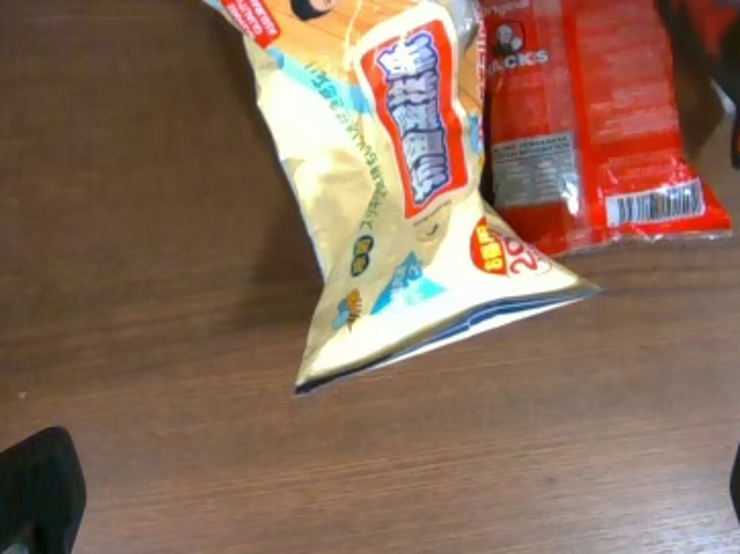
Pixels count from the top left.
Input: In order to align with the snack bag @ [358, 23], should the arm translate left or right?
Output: My answer: left.
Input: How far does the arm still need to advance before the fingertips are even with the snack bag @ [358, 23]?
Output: Around 0.224 m to go.
